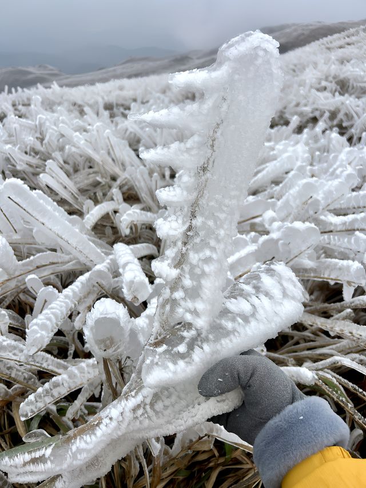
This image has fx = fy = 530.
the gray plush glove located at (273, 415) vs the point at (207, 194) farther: the gray plush glove located at (273, 415)
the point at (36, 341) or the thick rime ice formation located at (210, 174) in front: the thick rime ice formation located at (210, 174)
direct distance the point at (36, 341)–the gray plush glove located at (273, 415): 32.3 centimetres
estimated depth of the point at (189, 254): 55.2 centimetres
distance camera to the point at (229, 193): 53.2 centimetres
